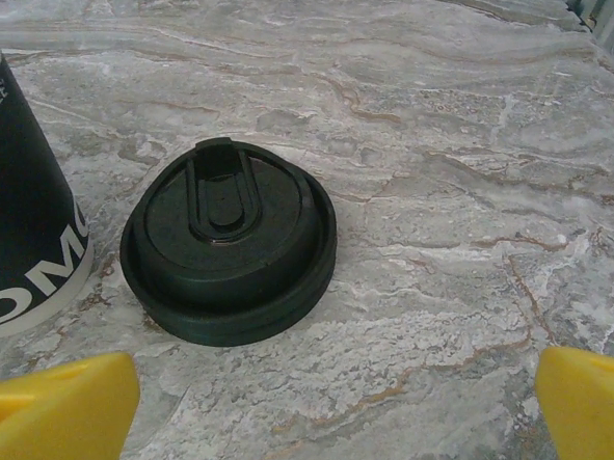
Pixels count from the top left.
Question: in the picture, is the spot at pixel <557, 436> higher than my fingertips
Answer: no

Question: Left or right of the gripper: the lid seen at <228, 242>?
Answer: left

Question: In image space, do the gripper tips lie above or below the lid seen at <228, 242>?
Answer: below

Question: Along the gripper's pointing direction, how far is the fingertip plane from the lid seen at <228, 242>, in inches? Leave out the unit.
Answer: 2.5

